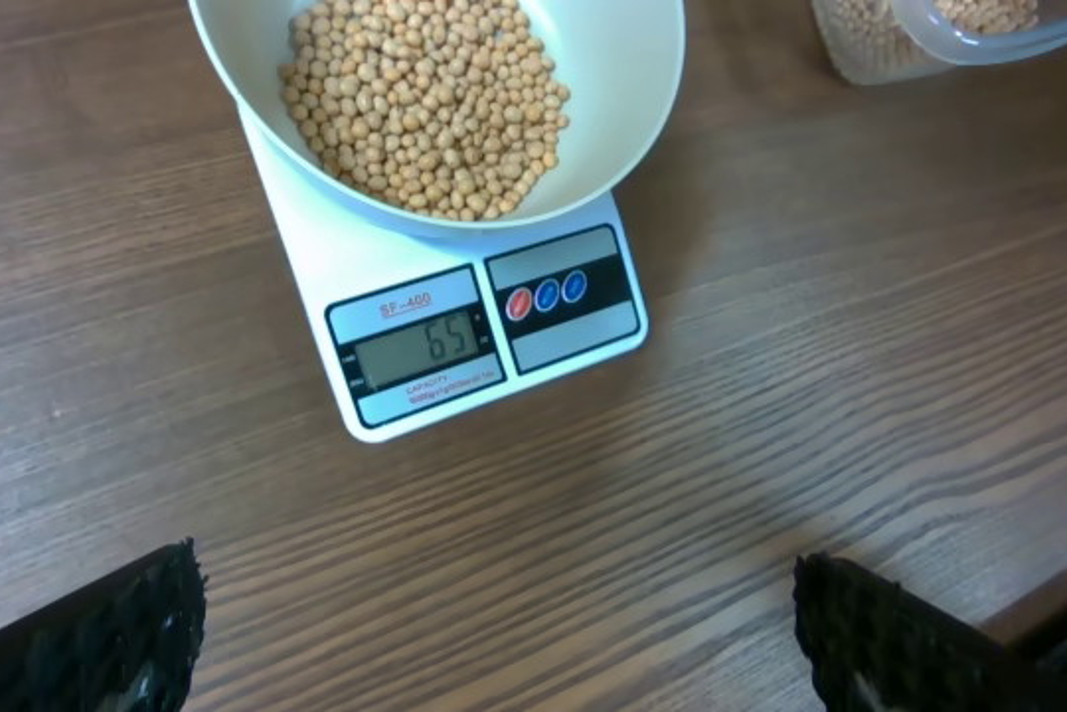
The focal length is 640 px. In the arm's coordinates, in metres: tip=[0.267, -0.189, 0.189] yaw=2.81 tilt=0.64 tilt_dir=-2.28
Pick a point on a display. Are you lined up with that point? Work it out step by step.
Display: pixel (415, 347)
Going straight down, the gripper lands at: (394, 487)
Error right in the image ≈ 0.006 m
Error up in the image ≈ 0.061 m
Image right, in the arm's axes = (cos(yaw), sin(yaw)) = (cos(2.81), sin(2.81)) = (-0.946, 0.326)
Image up, in the arm's axes = (-sin(yaw), cos(yaw)) = (-0.326, -0.946)
Move = error right × image right + error up × image up = 0.006 × (-0.946, 0.326) + 0.061 × (-0.326, -0.946) = (-0.026, -0.056) m
New position = tip + move = (0.267, -0.189) + (-0.026, -0.056) = (0.241, -0.245) m
Length of the move = √((-0.026)² + (-0.056)²) = 0.062 m
Lined up (within 0.02 m)? 0.062 ≥ 0.02, so no
